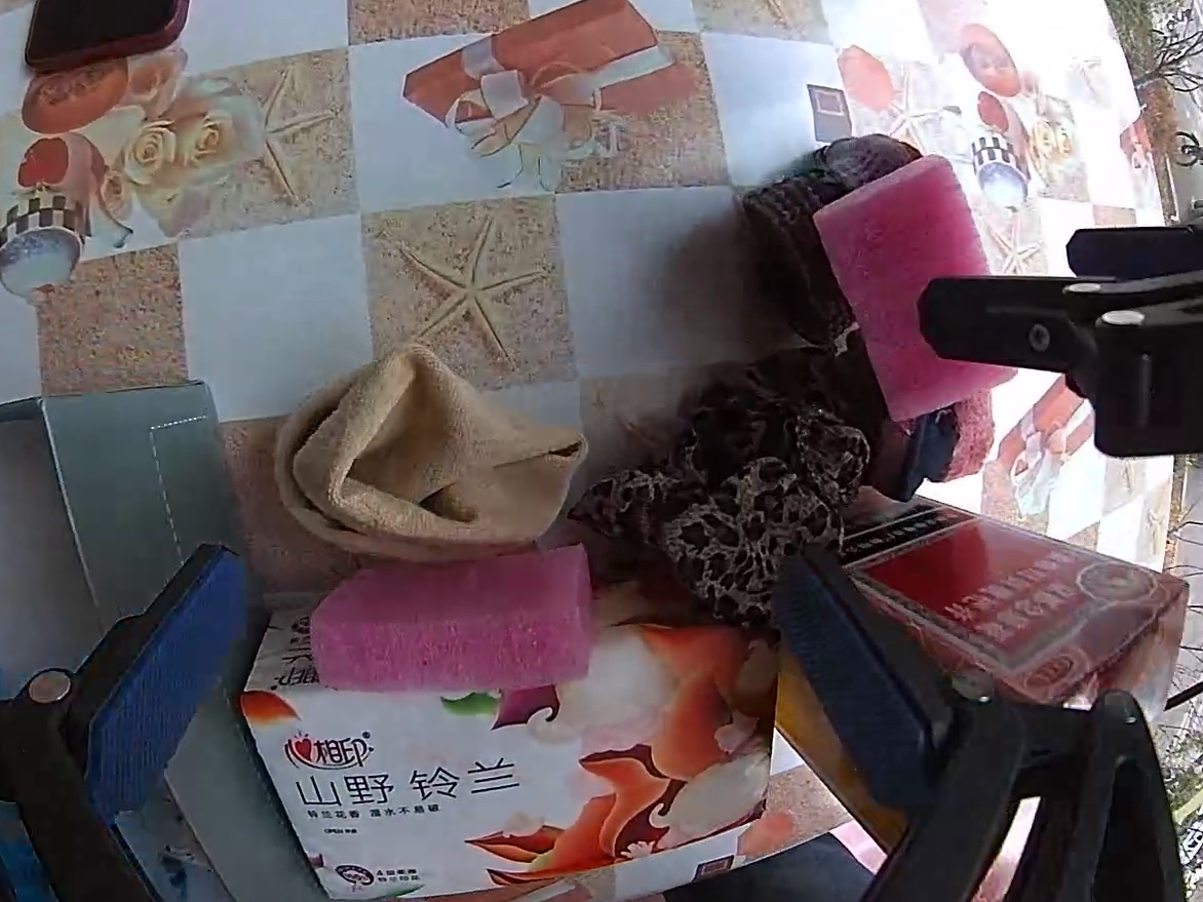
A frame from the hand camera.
Q1. Taking depth into account, what's the distance between the pink sponge at (505,622) and the tissue box at (522,798)? (in millimeters) Answer in a sentence.
A1. Measured point to point, the pink sponge at (505,622) and the tissue box at (522,798) are 62 millimetres apart.

Q2. From this photo, how wide is the beige cloth at (397,460)? (in millimeters) Answer in a sentence.
A2. The beige cloth at (397,460) is approximately 73 millimetres in width.

